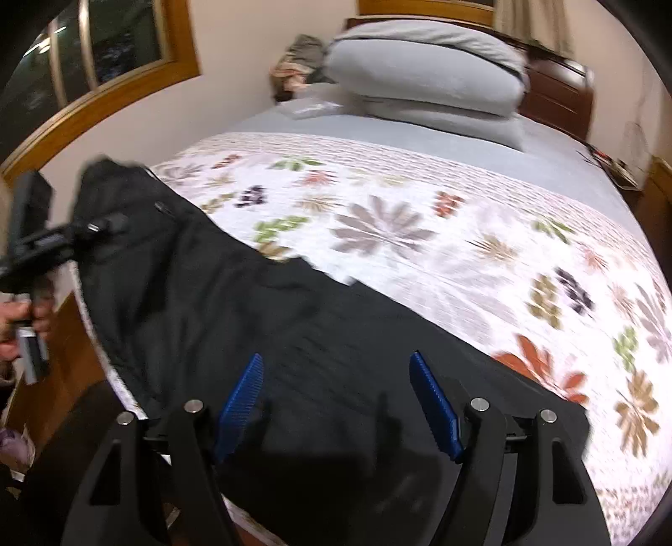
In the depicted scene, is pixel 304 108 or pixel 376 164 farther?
pixel 304 108

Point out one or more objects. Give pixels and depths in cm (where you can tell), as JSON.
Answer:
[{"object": "bed", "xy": [420, 201], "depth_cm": 44.2}, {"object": "floral quilt", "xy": [482, 261], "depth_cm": 32.7}, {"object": "black pants", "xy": [269, 318]}]

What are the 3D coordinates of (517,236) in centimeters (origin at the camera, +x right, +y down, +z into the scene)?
(30.9, -8.8, 35.8)

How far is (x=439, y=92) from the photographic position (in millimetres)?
629

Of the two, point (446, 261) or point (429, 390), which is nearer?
point (429, 390)

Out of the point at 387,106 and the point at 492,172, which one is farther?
the point at 387,106

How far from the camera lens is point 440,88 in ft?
2.021

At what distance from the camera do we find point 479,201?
0.437 meters

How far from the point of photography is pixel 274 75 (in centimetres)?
157.4

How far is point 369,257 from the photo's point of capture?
0.350 meters

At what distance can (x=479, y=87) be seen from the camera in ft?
1.817

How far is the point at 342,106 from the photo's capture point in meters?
0.863

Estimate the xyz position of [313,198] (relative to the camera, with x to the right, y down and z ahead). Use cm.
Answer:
(-4.6, -17.1, 46.8)

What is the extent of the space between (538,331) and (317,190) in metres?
0.450

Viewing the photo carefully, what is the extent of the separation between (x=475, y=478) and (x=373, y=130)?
903 mm

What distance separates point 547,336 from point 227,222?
52.5 centimetres

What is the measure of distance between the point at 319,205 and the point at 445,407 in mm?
427

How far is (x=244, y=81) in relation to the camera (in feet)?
4.791
